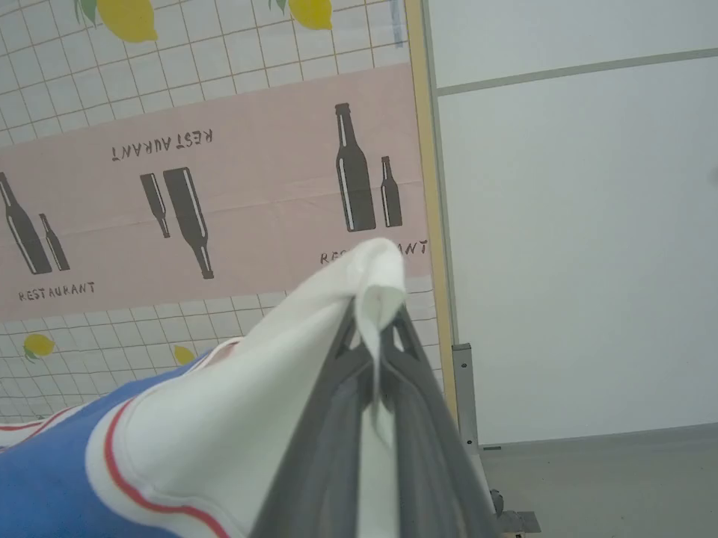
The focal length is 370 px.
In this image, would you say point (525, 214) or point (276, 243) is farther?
point (525, 214)

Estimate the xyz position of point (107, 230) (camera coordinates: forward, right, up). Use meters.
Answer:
(0.625, -0.426, 0.065)

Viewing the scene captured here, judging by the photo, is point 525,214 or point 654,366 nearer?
point 525,214

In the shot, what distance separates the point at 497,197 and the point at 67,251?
789mm

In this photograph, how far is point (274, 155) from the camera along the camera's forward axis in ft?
1.837

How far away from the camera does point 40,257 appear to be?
656 mm

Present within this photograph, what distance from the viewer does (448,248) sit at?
0.740 meters

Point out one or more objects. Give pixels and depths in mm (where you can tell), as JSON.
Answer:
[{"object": "pale wall", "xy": [633, 224], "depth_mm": 689}, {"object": "garment", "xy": [221, 426]}]

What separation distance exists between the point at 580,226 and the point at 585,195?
2.38 inches

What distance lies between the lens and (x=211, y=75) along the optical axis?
1.737ft

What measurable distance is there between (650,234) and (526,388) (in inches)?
16.20

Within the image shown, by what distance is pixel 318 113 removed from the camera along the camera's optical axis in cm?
53.4

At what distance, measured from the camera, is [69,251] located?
64.6cm

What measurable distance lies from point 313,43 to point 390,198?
0.240m

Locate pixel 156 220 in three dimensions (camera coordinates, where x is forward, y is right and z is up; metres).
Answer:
(0.611, -0.333, 0.081)

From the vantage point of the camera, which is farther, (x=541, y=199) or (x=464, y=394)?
(x=464, y=394)

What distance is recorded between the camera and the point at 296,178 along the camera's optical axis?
56.8 cm

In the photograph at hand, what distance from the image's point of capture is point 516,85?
630 millimetres
